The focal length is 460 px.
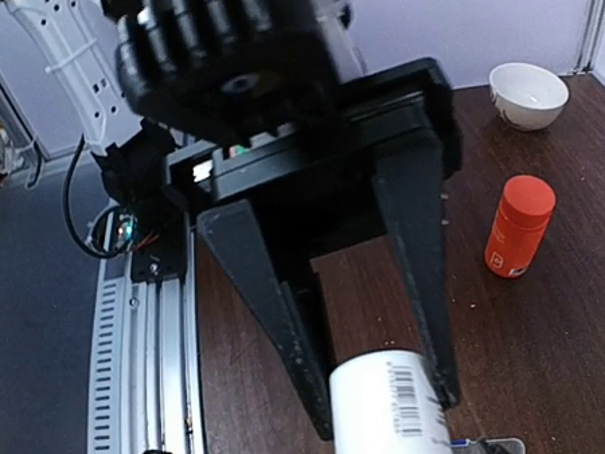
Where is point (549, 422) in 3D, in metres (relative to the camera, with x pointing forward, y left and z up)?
(0.354, -0.228, -0.182)

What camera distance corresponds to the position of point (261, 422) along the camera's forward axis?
39.9 cm

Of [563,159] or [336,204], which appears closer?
[336,204]

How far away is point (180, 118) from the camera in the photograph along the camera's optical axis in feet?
0.28

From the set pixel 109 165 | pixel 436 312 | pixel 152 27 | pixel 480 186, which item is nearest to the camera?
pixel 152 27

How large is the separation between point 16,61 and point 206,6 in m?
0.69

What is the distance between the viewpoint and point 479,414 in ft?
1.22

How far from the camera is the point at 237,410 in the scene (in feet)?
1.34

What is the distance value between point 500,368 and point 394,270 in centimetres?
15.5

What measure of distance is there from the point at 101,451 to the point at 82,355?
0.387 ft

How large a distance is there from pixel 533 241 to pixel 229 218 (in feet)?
1.21

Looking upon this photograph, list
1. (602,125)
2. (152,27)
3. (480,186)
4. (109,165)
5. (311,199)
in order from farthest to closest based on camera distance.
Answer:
(602,125) > (480,186) > (109,165) > (311,199) > (152,27)

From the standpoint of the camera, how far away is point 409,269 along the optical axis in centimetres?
12.2

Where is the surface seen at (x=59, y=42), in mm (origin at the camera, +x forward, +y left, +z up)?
(362, 228, 172)

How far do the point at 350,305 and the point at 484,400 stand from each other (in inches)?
6.62

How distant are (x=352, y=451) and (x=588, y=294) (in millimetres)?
439

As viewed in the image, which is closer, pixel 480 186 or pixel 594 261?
pixel 594 261

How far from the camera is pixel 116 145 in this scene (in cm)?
43.5

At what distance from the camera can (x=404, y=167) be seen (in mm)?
124

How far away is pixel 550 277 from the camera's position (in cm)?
44.8

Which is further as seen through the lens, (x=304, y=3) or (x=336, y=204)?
(x=336, y=204)

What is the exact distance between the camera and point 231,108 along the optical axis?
3.45 inches

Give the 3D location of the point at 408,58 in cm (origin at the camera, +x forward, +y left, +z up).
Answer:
(69.6, -17.1, 27.5)
